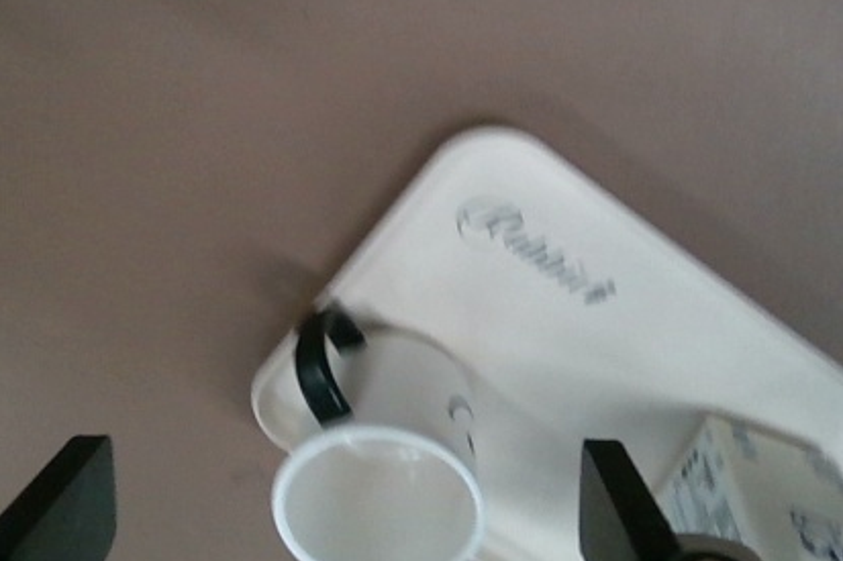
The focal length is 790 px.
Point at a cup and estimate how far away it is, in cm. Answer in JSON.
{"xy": [378, 508], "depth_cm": 40.1}
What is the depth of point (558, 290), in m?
0.40
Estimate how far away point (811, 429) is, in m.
0.42
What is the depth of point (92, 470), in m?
0.14
